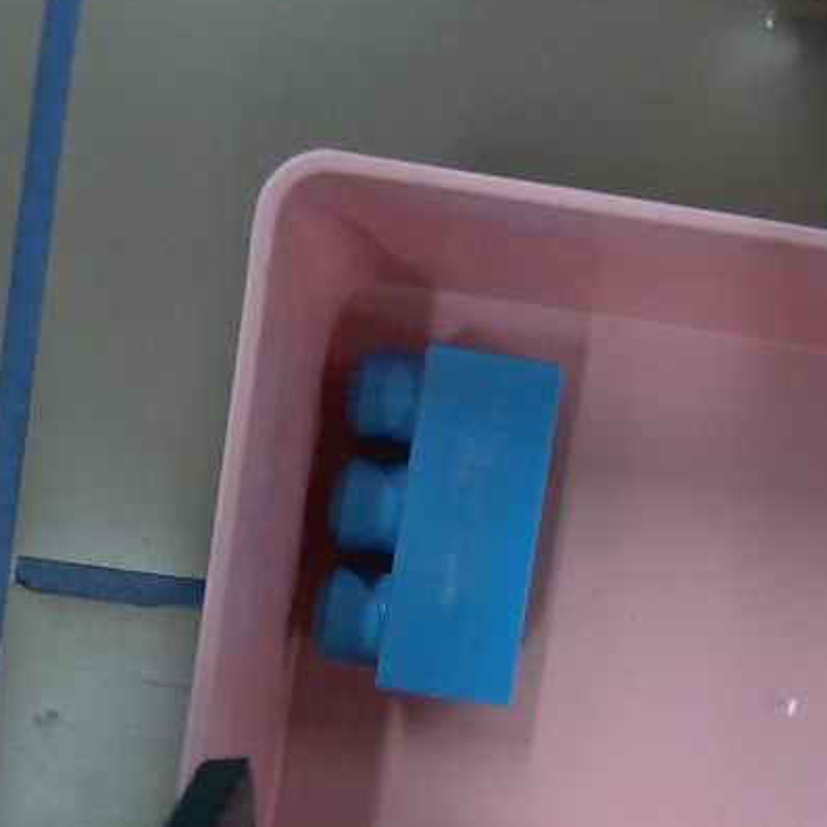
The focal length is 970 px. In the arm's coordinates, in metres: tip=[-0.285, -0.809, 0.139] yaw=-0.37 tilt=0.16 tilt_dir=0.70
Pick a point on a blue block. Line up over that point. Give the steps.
Blue block: at (455, 515)
Going straight down, the gripper lands at: (500, 646)
Offset right in the image: about -0.012 m
Offset up in the image: about 0.036 m
Image right, in the arm's axes = (cos(yaw), sin(yaw)) = (cos(-0.37), sin(-0.37)) = (0.932, -0.362)
Image up, in the arm's axes = (-sin(yaw), cos(yaw)) = (0.362, 0.932)
Move = offset right * image right + offset up * image up = -0.012 * (0.932, -0.362) + 0.036 * (0.362, 0.932) = (0.002, 0.038) m
Goal = tip + move = (-0.285, -0.809) + (0.002, 0.038) = (-0.283, -0.771) m
Distance to move = sqrt(0.002^2 + 0.038^2) = 0.038 m
Lined up before moving (within 0.02 m)? 0.038 >= 0.02, so no
